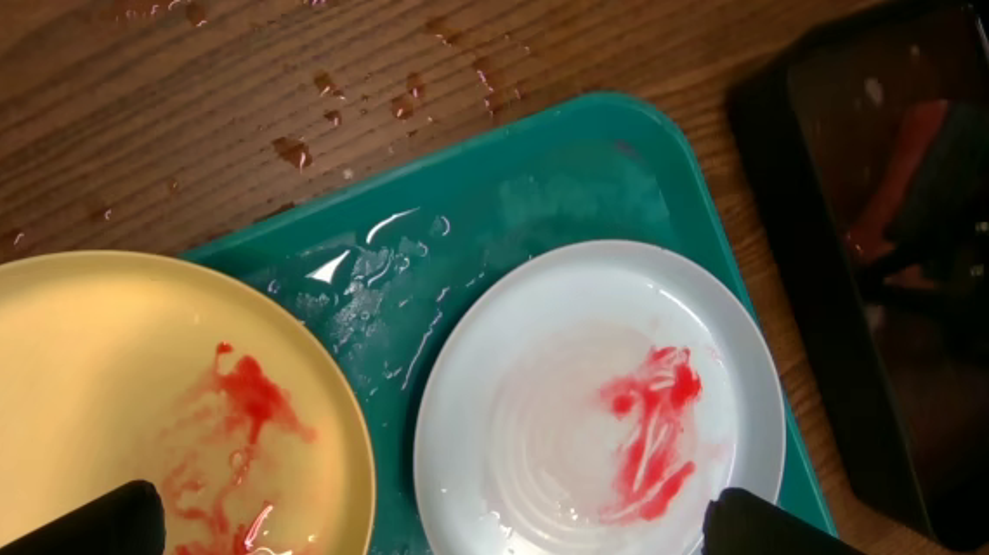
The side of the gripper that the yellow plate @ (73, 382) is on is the left.
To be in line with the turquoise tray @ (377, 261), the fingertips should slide 25 millimeters to the left.
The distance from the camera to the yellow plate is 208 millimeters.
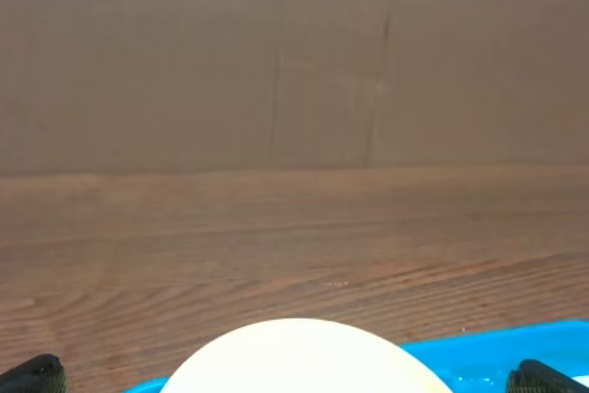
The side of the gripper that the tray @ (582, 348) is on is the right.
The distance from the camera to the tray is 361 millimeters.
